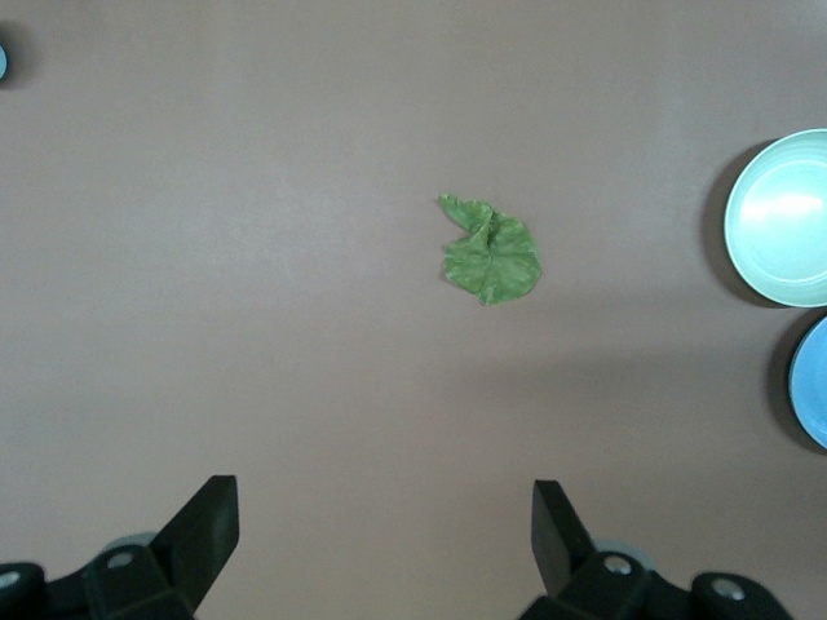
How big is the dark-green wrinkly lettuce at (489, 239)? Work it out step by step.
Physical span: about 11.9 cm
Opposite edges: (487, 203), (493, 303)
Apparent span = sqrt((493 - 487)^2 + (303 - 203)^2) = 100 px
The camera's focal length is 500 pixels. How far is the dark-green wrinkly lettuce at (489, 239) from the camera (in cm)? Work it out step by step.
Depth = focal length * physical span / apparent span = 500 * 11.9 / 100 = 59.5 cm
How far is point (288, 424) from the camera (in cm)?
63.1
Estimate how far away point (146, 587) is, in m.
0.10
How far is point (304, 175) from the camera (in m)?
0.60
